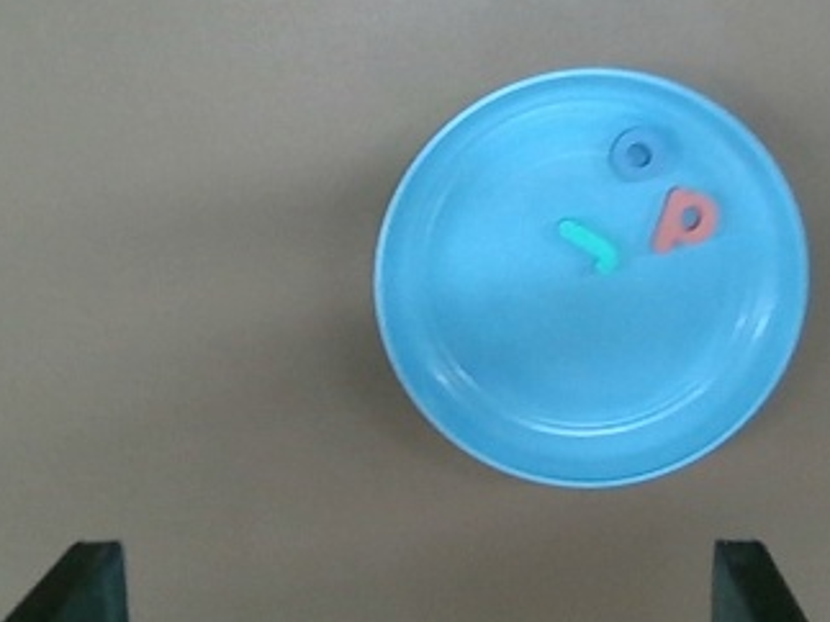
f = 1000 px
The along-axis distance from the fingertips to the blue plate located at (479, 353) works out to 0.31m.
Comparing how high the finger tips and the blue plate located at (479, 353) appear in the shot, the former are lower.
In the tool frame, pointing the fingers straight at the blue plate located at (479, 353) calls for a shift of 0.01m to the right and 0.04m down.
